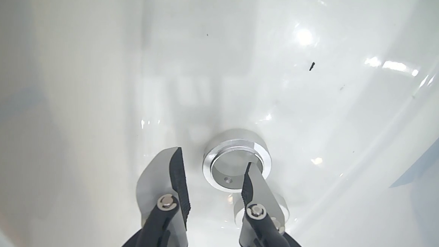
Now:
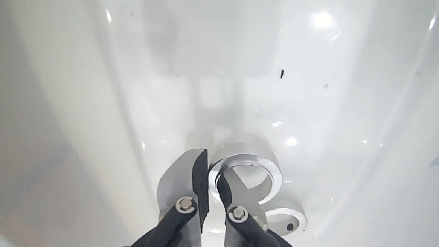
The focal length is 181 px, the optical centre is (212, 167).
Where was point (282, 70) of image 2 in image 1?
[313, 63]
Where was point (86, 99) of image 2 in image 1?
[81, 33]
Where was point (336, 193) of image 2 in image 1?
[316, 194]
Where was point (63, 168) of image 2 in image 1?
[28, 116]
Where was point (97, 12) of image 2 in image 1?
out of view
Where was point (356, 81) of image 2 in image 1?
[366, 91]
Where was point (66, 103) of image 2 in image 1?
[52, 33]
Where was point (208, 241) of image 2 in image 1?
hidden
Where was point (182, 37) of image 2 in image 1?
out of view
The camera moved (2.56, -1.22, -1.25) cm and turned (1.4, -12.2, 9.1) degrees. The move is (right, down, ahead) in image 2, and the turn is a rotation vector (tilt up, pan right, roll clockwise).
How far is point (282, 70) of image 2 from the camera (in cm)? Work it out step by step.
In image 1: (313, 63)
Lens distortion: small
With the camera's turn undone = (313, 63) rotated by (-1.4, 12.2, -9.1) degrees = (348, 34)
Disparity in x = 348 - 282 = 66 px
Pixels from centre = 348 - 212 = 136 px
Depth = (focal length * move right - pixels from centre * move ahead) / disparity = (181 * 2.56 - 136 * (-1.25)) / 66 = (463.36 - (-170)) / 66 = 633.36 / 66 = 9.6 cm
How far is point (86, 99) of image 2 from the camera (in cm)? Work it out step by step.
In image 1: (81, 33)
Lens distortion: too large to triangulate
Depth by eye ~ 11.7 cm
